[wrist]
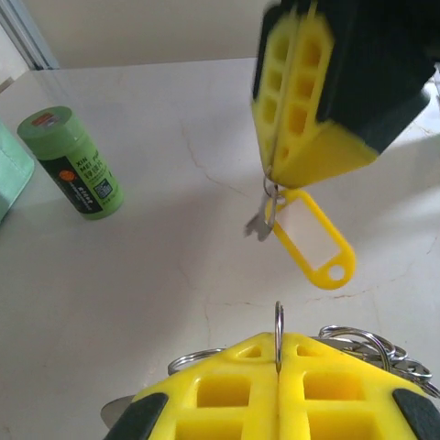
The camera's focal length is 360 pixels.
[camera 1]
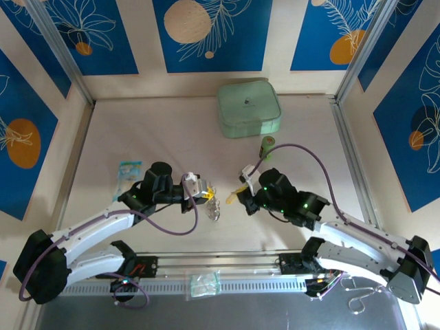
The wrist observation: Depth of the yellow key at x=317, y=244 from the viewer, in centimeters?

14.9 centimeters

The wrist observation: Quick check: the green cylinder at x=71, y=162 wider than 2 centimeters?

Yes

